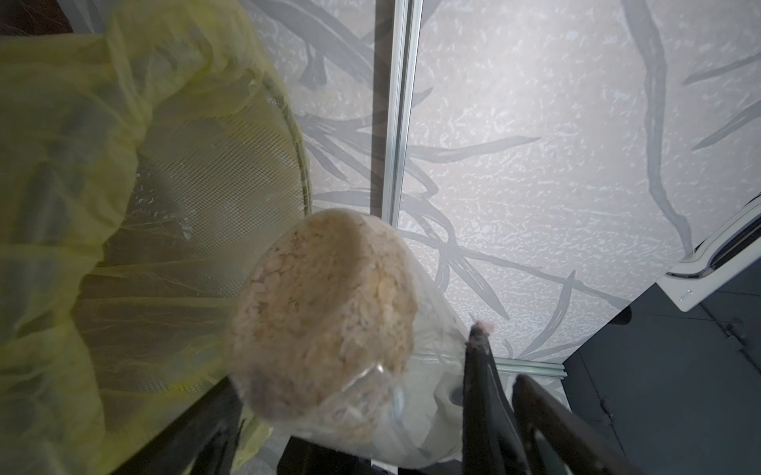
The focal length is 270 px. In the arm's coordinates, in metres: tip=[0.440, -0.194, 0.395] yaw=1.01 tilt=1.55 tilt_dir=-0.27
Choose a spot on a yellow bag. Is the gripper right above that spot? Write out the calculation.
Yellow bag: at (117, 104)
Where the gripper would land: (101, 363)
Gap right in the picture ≈ 0.083 m
Gap up in the picture ≈ -0.004 m
Picture right, in the arm's axes = (cos(yaw), sin(yaw)) = (cos(1.01), sin(1.01)) = (0.532, 0.847)
Picture up, in the arm's axes = (-sin(yaw), cos(yaw)) = (-0.847, 0.532)
Move = gap right × picture right + gap up × picture up = 0.083 × (0.532, 0.847) + (-0.004) × (-0.847, 0.532) = (0.048, 0.068) m
Goal = tip + move = (0.440, -0.194) + (0.048, 0.068) = (0.488, -0.126) m
Length of the move = √(0.048² + 0.068²) = 0.083 m
Lined up (within 0.02 m)? 0.083 ≥ 0.02, so no
